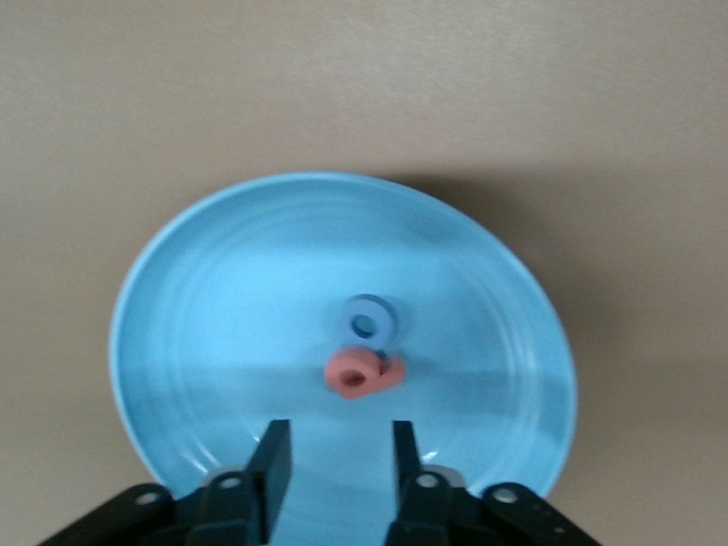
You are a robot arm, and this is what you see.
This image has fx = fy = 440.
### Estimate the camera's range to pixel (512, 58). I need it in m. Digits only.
0.16

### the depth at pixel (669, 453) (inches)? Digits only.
8

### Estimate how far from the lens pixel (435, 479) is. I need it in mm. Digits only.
116

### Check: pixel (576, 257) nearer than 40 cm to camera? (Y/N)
Y.

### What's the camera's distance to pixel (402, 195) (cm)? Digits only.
16

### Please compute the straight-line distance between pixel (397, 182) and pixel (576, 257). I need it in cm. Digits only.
8

